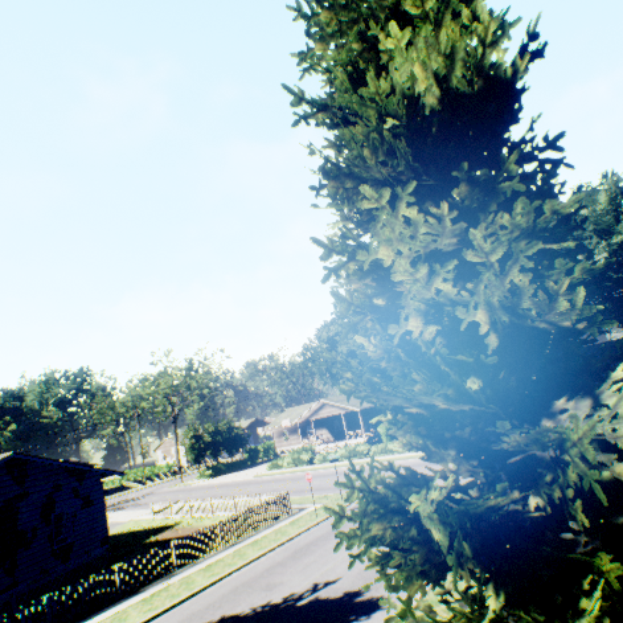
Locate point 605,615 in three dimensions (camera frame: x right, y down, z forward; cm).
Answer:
(349, 360, 474)

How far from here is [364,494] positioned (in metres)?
6.15

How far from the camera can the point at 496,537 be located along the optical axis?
21.1ft

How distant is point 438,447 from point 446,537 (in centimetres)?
307

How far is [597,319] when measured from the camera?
6251 millimetres

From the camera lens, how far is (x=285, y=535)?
2031 centimetres

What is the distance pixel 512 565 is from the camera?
235 inches

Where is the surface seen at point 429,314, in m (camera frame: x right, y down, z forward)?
(2.01, 0.05, 7.03)

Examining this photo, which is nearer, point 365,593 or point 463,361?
point 463,361

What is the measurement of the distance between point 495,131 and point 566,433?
5642mm

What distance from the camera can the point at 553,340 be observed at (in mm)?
6591

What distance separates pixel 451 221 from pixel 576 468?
16.8 feet

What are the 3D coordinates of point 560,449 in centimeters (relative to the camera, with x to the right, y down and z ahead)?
(325, 179, 528)

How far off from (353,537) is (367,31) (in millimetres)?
9769

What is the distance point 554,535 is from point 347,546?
3.74m

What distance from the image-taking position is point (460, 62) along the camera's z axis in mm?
6842

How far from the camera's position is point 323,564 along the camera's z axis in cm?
1557

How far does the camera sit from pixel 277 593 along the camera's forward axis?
551 inches

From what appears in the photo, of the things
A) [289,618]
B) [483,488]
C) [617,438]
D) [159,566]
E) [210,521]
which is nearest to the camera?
[617,438]

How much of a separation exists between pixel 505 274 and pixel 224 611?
13.9 meters

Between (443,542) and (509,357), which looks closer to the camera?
(443,542)

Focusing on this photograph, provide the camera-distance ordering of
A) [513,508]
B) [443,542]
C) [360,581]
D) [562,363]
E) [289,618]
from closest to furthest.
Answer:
1. [443,542]
2. [562,363]
3. [513,508]
4. [289,618]
5. [360,581]

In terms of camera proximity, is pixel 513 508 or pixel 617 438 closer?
pixel 617 438
